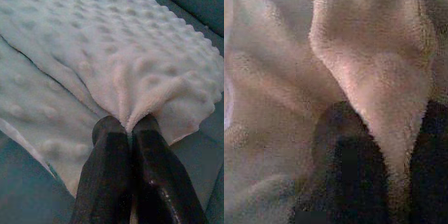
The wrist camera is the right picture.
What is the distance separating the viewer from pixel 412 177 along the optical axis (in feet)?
0.21

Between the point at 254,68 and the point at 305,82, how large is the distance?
0.057ft

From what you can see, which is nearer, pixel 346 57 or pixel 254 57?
pixel 346 57

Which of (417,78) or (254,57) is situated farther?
(254,57)

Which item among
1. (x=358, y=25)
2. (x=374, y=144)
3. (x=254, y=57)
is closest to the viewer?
(x=374, y=144)

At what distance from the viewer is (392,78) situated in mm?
80

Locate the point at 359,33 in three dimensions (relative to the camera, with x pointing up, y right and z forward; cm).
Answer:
(1.8, 0.5, 9.0)

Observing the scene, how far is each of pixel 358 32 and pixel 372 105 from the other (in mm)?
22

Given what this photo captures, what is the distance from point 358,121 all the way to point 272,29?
0.187 ft

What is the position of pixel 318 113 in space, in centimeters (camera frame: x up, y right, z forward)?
(0.0, -0.5, 10.1)

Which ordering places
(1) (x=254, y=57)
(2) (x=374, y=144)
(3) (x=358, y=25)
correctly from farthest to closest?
(1) (x=254, y=57), (3) (x=358, y=25), (2) (x=374, y=144)

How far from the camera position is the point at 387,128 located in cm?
7.3

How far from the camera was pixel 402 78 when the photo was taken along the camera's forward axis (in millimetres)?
81

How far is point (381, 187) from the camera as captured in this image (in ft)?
0.20

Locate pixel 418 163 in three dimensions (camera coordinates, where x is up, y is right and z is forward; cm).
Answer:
(-0.9, 1.4, 6.6)

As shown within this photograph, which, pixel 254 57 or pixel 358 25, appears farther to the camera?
pixel 254 57

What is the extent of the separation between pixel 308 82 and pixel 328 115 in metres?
0.03

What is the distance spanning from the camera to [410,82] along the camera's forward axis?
0.267ft

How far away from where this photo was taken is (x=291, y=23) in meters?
0.12

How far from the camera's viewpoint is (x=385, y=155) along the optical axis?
0.07 meters

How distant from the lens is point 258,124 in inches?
4.11

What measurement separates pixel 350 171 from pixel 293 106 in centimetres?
4.4
